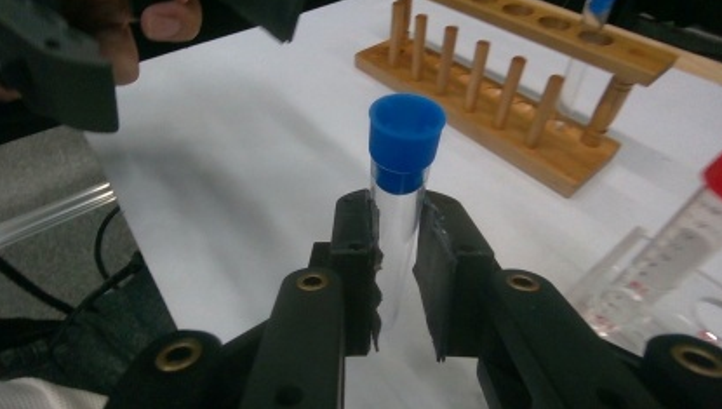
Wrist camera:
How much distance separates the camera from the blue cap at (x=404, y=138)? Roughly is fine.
7 cm.

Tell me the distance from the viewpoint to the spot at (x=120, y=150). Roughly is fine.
31 cm.

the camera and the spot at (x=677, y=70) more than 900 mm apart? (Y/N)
N.

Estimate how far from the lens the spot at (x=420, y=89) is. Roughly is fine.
34 cm.

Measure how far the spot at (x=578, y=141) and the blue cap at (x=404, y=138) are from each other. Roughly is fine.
27 cm.

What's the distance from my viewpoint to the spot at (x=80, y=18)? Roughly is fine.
16 cm.

